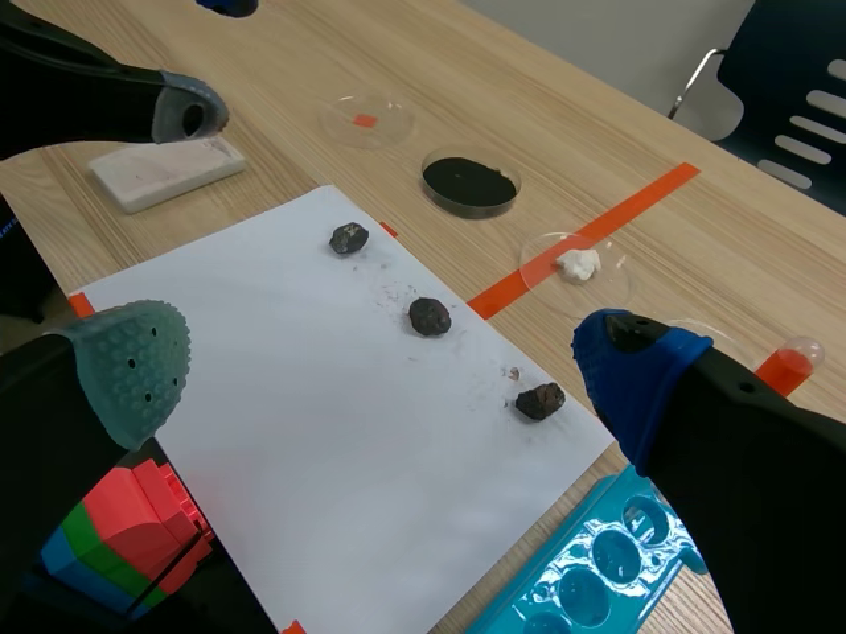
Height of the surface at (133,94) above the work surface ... 0.178 m
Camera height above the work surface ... 0.285 m
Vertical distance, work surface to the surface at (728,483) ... 0.213 m
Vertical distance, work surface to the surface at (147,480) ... 0.020 m
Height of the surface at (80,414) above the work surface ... 0.201 m
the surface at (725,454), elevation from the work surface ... 0.216 m
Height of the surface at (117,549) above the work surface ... 0.017 m
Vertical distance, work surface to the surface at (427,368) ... 0.000 m
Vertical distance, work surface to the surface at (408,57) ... 0.000 m
